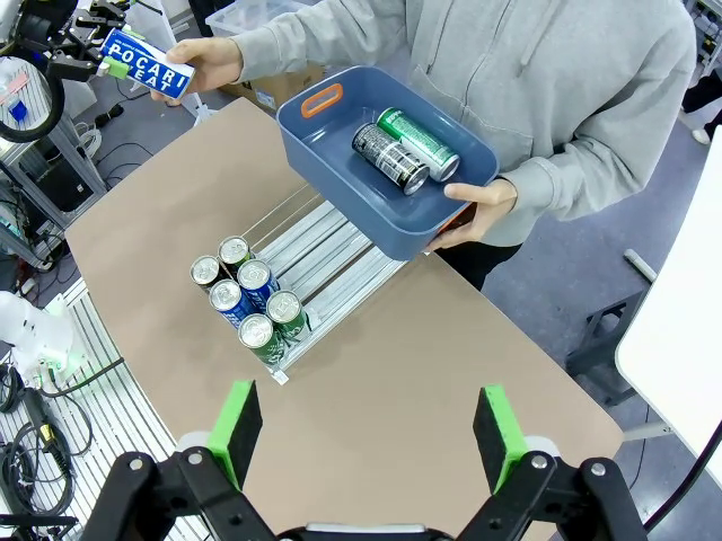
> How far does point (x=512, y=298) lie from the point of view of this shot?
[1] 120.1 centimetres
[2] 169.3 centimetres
[2]
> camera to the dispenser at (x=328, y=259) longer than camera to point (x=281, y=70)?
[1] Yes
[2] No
[1]
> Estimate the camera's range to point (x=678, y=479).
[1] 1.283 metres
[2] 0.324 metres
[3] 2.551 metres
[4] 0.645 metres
[1]
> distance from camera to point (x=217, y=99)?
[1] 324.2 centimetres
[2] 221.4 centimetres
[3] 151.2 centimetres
[2]
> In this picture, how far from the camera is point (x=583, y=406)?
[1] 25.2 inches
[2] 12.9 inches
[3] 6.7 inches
[1]
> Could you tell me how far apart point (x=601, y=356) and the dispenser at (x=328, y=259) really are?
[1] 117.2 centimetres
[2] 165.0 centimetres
[1]
